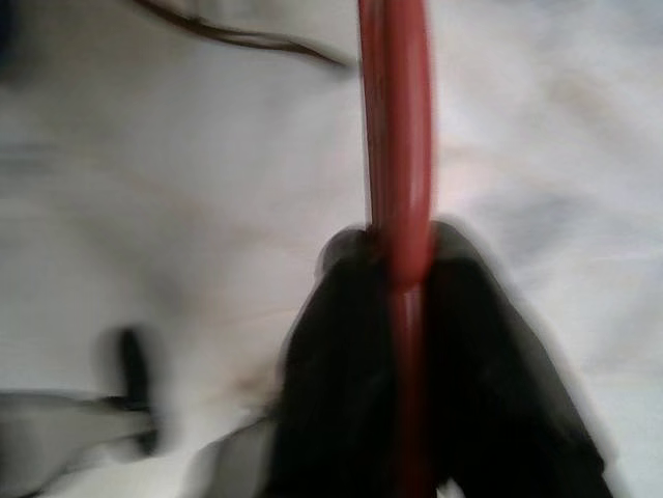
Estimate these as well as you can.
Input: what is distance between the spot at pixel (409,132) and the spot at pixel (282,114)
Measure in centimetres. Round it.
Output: Roughly 66 centimetres
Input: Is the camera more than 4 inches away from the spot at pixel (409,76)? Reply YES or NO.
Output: NO
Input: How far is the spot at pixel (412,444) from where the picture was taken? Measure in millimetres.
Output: Roughly 65 millimetres
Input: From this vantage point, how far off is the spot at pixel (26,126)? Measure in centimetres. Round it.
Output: Roughly 73 centimetres
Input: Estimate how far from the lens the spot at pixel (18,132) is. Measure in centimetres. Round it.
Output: Roughly 73 centimetres
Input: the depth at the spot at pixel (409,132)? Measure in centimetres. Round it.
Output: Roughly 7 centimetres
